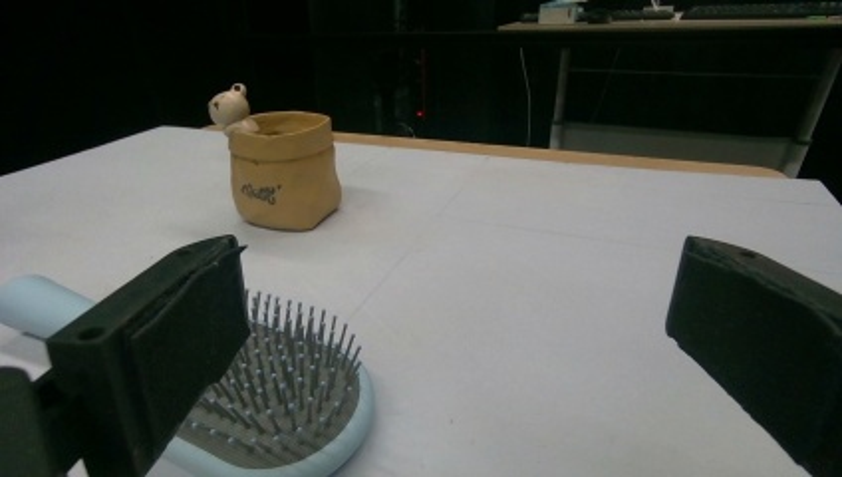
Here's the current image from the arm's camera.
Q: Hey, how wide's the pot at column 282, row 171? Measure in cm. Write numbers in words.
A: eight centimetres
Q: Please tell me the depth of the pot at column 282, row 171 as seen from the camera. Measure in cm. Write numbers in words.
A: thirty-one centimetres
